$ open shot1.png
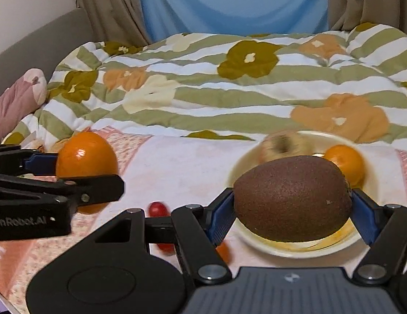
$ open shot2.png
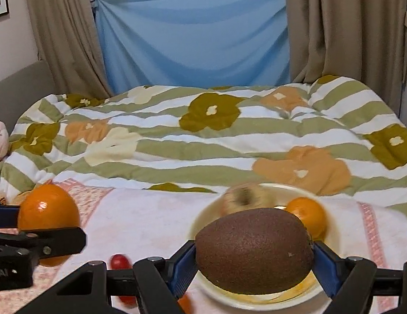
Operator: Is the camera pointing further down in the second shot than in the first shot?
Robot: no
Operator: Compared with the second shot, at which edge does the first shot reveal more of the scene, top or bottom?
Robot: bottom
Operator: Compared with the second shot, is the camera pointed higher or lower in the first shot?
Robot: lower
